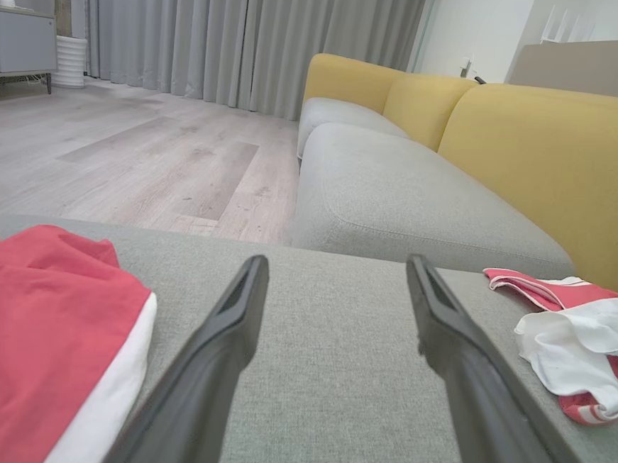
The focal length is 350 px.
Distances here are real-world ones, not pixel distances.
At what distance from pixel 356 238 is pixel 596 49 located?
4.132 feet

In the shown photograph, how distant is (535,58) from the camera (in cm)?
146.0

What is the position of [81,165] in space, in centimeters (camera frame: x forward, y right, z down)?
(144.3, -91.3, -26.5)

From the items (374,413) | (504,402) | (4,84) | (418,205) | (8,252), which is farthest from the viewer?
(4,84)

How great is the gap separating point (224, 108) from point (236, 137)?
1.066m

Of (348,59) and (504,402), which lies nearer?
(504,402)

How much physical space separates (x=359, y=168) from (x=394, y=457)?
2.394 ft

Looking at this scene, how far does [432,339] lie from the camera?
77 millimetres

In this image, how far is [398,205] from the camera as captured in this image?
66.4cm

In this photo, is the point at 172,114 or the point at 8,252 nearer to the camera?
the point at 8,252

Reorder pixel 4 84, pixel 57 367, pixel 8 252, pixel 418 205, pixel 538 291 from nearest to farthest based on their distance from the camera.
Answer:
pixel 57 367, pixel 8 252, pixel 538 291, pixel 418 205, pixel 4 84

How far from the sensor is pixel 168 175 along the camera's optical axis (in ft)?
4.999

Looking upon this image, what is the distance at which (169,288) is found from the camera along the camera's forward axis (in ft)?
0.944

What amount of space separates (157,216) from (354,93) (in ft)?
6.696

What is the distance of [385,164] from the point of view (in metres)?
0.920

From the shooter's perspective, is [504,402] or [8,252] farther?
[8,252]

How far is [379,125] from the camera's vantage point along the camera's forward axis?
182.9 cm

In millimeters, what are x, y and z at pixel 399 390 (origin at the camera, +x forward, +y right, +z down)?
(225, 61, 107)

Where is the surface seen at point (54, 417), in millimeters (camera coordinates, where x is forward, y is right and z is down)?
(166, -121, 89)

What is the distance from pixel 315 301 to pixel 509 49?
1.932 m

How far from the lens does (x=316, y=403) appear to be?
20.8 cm

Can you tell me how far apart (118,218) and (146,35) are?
286.0cm

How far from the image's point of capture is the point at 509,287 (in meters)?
0.407
